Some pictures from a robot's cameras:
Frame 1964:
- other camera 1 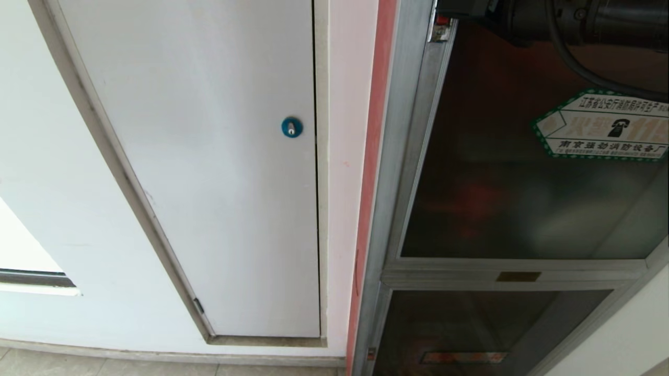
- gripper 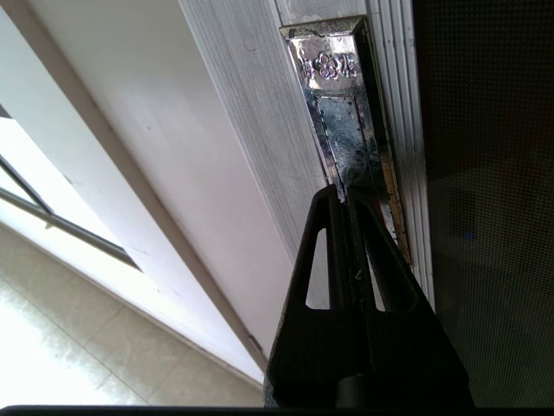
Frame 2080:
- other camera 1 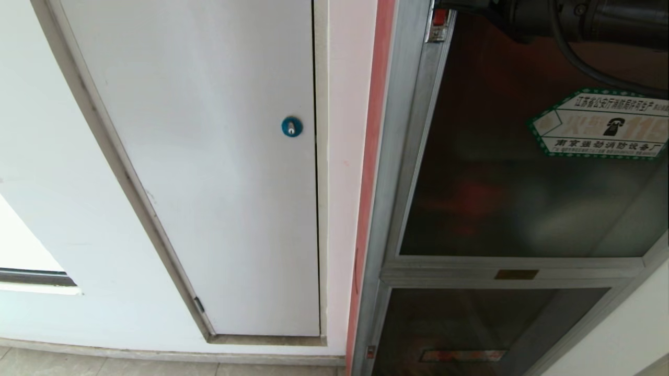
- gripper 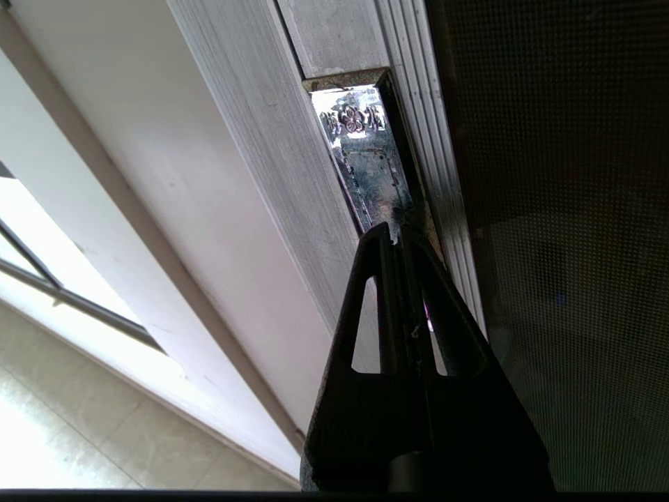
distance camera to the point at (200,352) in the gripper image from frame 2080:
1.11 m.
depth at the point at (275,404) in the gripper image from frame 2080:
1.14 m.
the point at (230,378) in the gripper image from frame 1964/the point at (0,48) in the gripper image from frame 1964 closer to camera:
The point at (0,48) in the gripper image from frame 1964.
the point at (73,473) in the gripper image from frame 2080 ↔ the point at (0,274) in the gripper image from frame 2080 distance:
1.23 m.
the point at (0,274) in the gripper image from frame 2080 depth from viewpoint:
2.57 m.
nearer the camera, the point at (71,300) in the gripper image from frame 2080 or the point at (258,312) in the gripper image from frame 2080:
The point at (258,312) in the gripper image from frame 2080.
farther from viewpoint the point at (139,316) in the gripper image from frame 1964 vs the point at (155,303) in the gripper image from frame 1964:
The point at (139,316) in the gripper image from frame 1964.
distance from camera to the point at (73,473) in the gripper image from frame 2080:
1.99 m.
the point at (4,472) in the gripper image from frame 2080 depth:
2.15 m.
